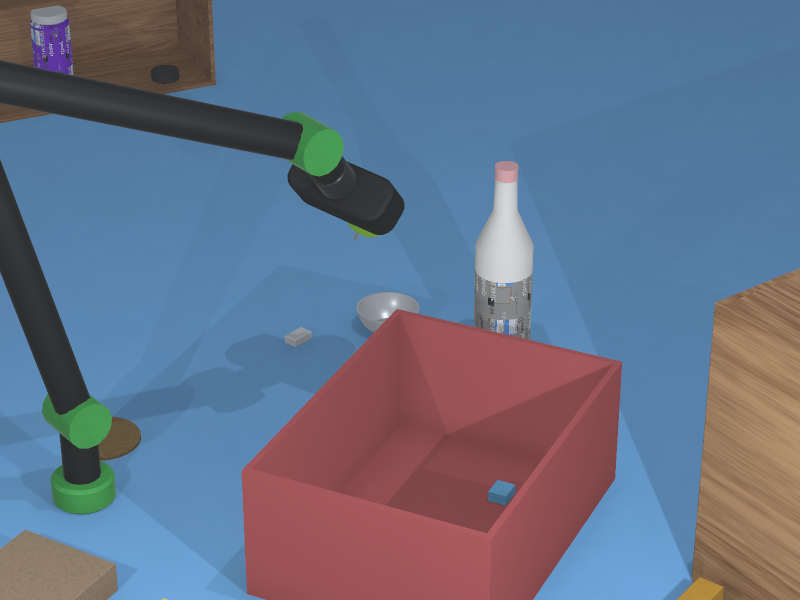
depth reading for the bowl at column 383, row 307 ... 2.93 meters
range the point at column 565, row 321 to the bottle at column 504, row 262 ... 0.26 meters
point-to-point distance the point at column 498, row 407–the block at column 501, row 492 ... 0.13 meters
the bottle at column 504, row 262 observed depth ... 2.69 meters
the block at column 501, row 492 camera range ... 2.52 meters
